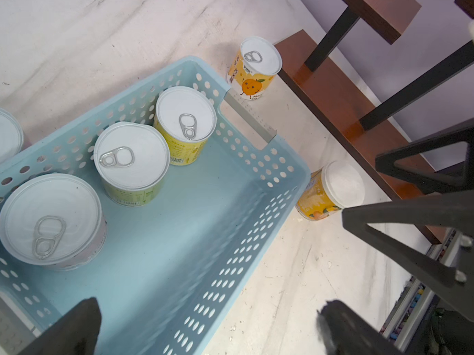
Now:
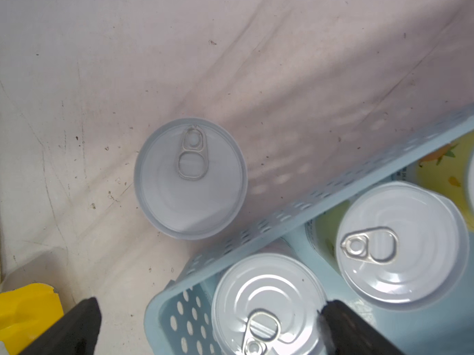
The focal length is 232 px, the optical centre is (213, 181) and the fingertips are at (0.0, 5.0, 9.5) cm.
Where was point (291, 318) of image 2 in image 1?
[73, 214]
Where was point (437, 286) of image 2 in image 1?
[161, 172]
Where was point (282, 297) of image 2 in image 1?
[63, 201]
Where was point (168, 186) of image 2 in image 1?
out of view
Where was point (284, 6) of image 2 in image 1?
[59, 65]
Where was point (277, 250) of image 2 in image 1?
[54, 172]
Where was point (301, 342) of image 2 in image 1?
[85, 229]
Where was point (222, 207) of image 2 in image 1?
[0, 155]
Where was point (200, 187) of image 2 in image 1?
out of view
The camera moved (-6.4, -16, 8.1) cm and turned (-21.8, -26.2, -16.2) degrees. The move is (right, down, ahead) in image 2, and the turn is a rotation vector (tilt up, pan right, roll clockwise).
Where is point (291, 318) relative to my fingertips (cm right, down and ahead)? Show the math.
Same point in image 1: (73, 214)
Lens distortion: small
Without the rotation = (73, 214) rotated by (21.8, 26.2, 16.2) degrees = (199, 103)
Parallax in y = 103 - 318 = -215 px
Pixels from centre = 103 - 181 = -78 px
Depth = (focal length · move down - pixels from centre · move ahead) / parallax = (232 · (-16) - (-78) · 8.1) / (-215) = (-3712 - (-631.8)) / (-215) = -3080.2 / (-215) = 14.3 cm
Right of the camera ≈ 4.8 cm
Down from the camera ≈ 7.9 cm
Offset = (right, down, depth) - fingertips = (4.8, 7.9, 14.3) - (0.0, 5.0, 9.5) = (4.8, 2.9, 4.8) cm
If I closed now, would that point be between the fingertips? no
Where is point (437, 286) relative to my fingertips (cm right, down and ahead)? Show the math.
Same point in image 1: (161, 172)
Lens distortion: small
Without the rotation = (161, 172) rotated by (21.8, 26.2, 16.2) degrees = (288, 77)
Parallax in y = 77 - 286 = -209 px
Pixels from centre = 77 - 181 = -104 px
Depth = (focal length · move down - pixels from centre · move ahead) / parallax = (232 · (-16) - (-104) · 8.1) / (-209) = (-3712 - (-842.4)) / (-209) = -2869.6 / (-209) = 13.7 cm
Right of the camera ≈ 13.3 cm
Down from the camera ≈ 5.8 cm
Offset = (right, down, depth) - fingertips = (13.3, 5.8, 13.7) - (0.0, 5.0, 9.5) = (13.3, 0.8, 4.2) cm
If I closed now, would that point be between the fingertips? no
